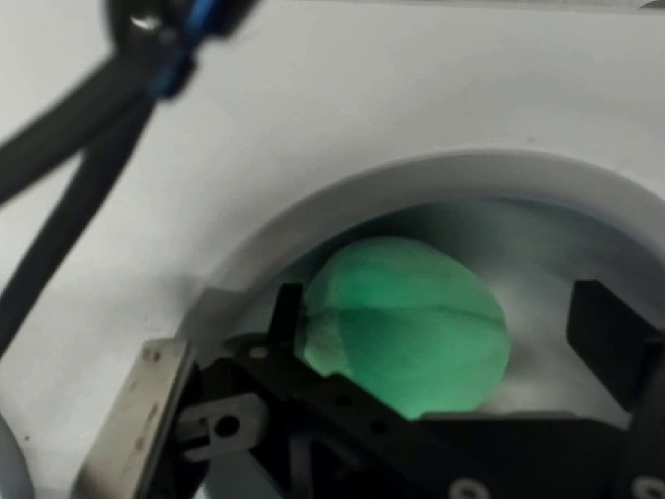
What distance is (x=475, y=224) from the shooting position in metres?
0.125

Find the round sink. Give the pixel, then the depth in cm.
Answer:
[516, 172], 11.1 cm

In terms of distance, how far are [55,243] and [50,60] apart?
0.039m

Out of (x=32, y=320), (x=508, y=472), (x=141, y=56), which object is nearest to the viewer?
(x=508, y=472)

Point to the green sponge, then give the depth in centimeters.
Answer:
[405, 326], 12.5 centimeters

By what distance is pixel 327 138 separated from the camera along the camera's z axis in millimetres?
109

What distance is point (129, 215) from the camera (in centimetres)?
11.3

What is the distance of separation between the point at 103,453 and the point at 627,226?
0.119 m

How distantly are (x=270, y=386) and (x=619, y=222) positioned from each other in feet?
0.288

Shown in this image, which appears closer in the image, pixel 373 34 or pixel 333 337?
pixel 373 34

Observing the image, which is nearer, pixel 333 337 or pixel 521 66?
pixel 521 66

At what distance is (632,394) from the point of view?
0.421 feet

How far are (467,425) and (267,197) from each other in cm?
6.2

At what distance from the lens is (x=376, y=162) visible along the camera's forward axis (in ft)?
0.363

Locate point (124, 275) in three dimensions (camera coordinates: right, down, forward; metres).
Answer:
(-0.048, 0.006, 0.118)

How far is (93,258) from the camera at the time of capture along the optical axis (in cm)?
11.7

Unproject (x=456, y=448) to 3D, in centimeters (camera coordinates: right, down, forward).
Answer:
(2.0, 3.3, 8.3)

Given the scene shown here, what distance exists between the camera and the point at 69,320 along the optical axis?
12.2cm

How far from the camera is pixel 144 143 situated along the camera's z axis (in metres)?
0.108
